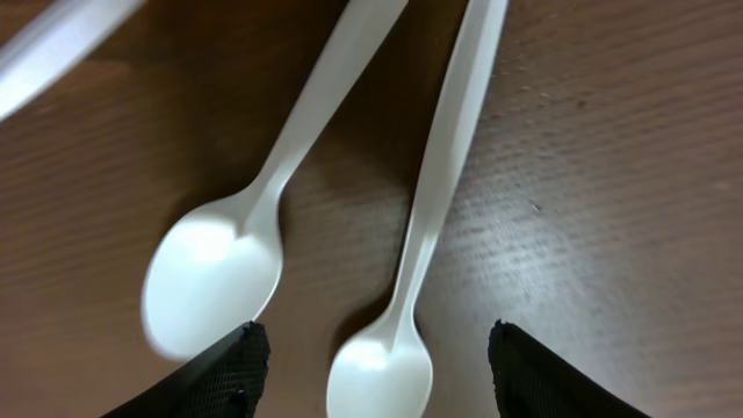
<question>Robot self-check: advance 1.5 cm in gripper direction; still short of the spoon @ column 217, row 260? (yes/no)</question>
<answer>Yes</answer>
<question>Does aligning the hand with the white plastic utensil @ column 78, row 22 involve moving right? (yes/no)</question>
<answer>No</answer>
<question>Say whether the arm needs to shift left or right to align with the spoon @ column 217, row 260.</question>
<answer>I'd say left.</answer>
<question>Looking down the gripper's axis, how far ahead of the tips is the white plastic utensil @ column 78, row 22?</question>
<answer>Something like 1.3 in.</answer>
